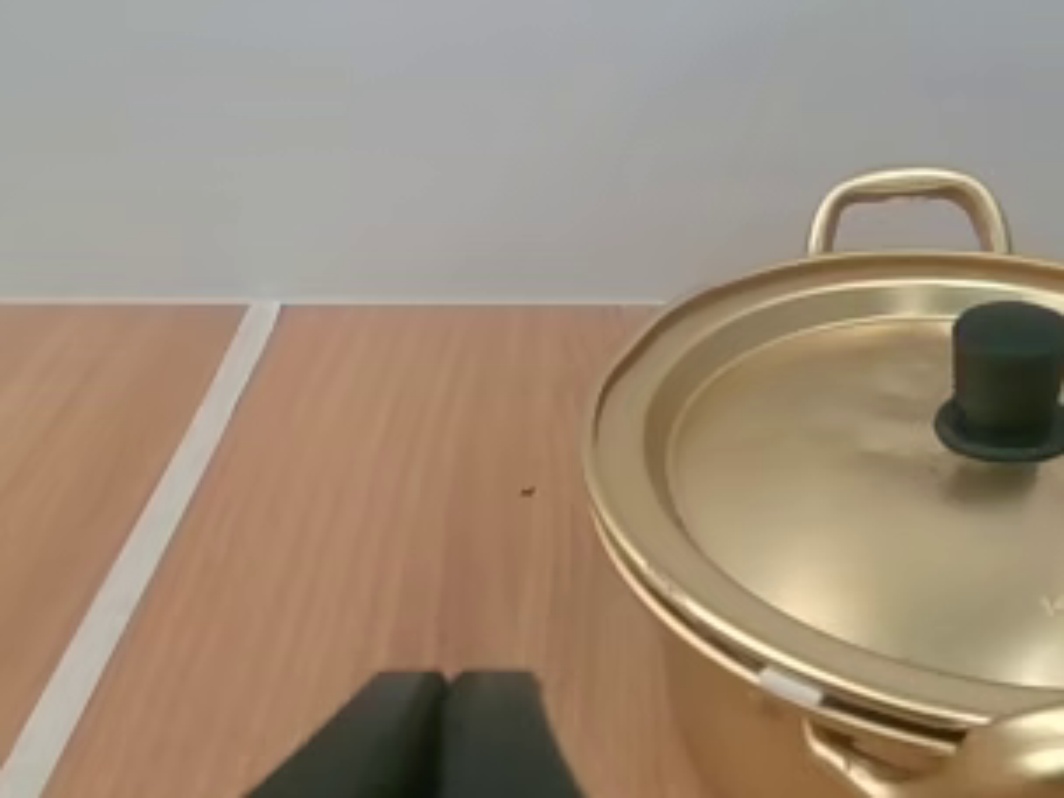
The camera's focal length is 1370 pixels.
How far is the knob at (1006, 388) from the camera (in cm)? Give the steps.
Real span ≈ 3.1 cm
Endpoints: (1006, 302), (1006, 460)
Span in the image = 460 - 302 = 158 px
Distance from the camera = focal length · real span / span in the image = 1370 · 3.1 / 158 = 26.9 cm
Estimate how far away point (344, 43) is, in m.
0.45
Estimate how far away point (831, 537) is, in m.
0.26
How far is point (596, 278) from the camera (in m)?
0.49
